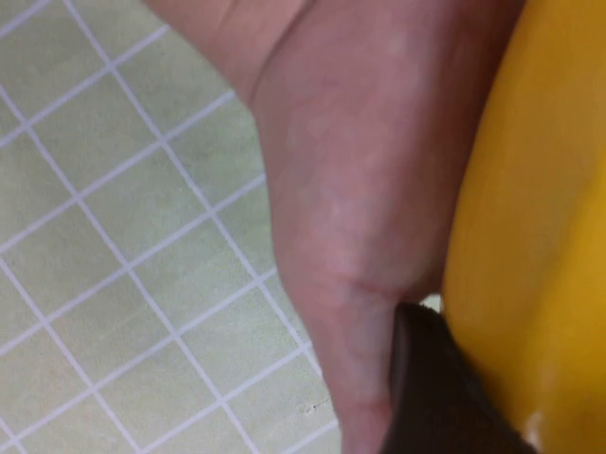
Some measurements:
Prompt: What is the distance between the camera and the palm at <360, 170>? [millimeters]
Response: 97 millimeters

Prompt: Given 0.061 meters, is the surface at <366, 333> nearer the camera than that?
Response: nope

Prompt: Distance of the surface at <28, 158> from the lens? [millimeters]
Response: 273 millimeters

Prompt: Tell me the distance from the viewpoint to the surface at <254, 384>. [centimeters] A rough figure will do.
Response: 28 centimeters

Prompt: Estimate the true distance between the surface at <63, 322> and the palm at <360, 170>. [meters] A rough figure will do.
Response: 0.23 meters

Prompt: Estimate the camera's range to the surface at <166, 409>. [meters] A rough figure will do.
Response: 0.28 meters

